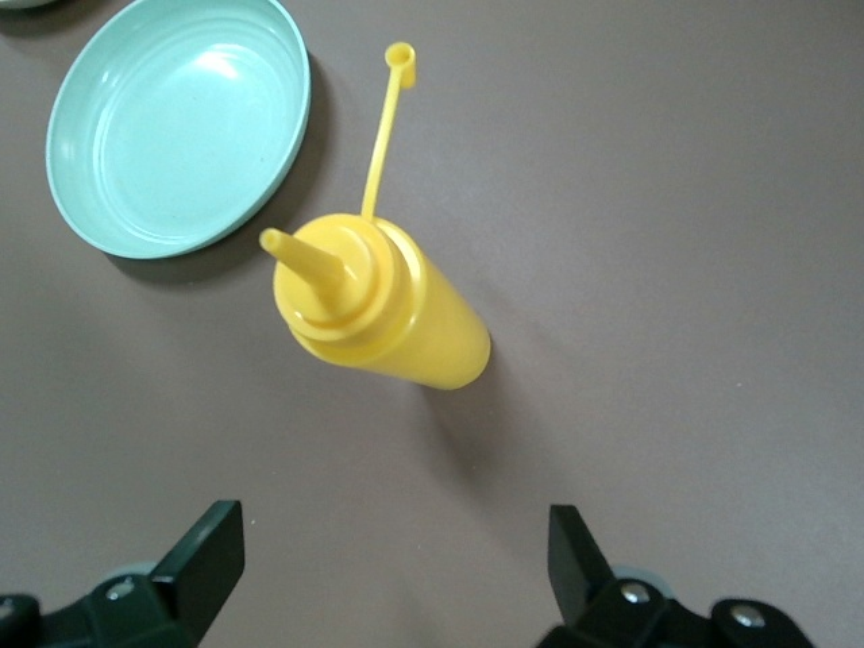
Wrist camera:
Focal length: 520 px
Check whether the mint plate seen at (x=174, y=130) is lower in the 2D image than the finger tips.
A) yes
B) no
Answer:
B)
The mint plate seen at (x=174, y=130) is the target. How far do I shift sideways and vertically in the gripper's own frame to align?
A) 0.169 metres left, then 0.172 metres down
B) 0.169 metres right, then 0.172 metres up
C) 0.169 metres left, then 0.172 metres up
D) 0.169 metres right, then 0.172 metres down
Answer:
C)
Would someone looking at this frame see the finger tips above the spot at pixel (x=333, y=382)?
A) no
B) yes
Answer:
A)
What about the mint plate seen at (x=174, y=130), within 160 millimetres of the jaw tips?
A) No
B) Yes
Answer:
A)
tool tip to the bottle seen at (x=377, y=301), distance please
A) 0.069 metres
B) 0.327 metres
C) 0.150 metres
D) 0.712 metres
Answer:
A)
